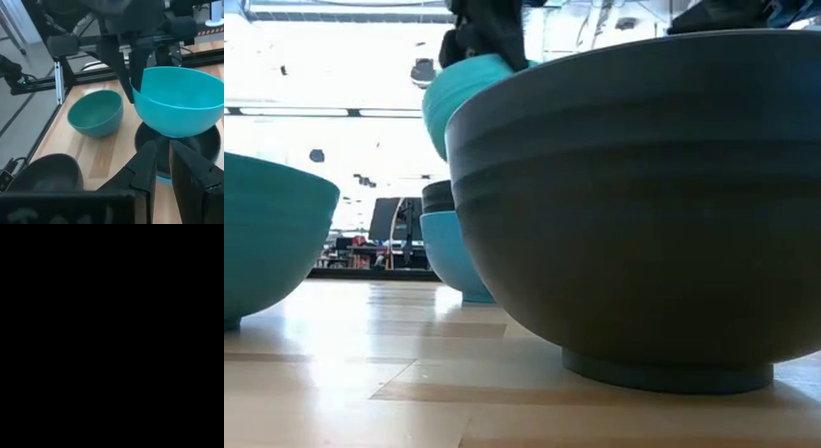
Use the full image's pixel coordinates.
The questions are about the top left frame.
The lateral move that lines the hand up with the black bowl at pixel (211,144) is 11.4 centimetres right.
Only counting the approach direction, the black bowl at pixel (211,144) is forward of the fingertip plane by 22.3 centimetres.
